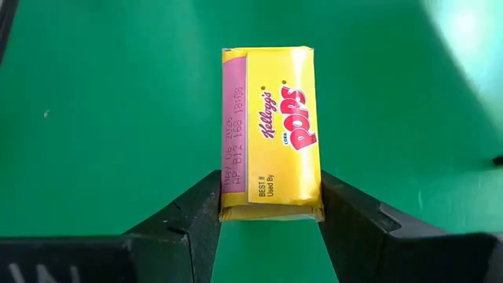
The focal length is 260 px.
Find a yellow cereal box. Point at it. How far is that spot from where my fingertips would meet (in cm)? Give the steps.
Where the fingertips would meet: pixel (274, 183), depth ≈ 10.9 cm
Yellow cereal box: pixel (271, 173), depth ≈ 9.1 cm
Forward = object depth - fingertip depth = 9.1 - 10.9 = -1.8 cm
Right of the fingertips ≈ -0.3 cm
Down from the fingertips ≈ -0.7 cm
Distance = √(forward² + right² + down²) = √((-1.8)² + (-0.3)² + (-0.7)²) = 2.0 cm
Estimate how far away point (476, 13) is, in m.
0.355
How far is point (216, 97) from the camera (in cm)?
27.8
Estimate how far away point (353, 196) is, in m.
0.079
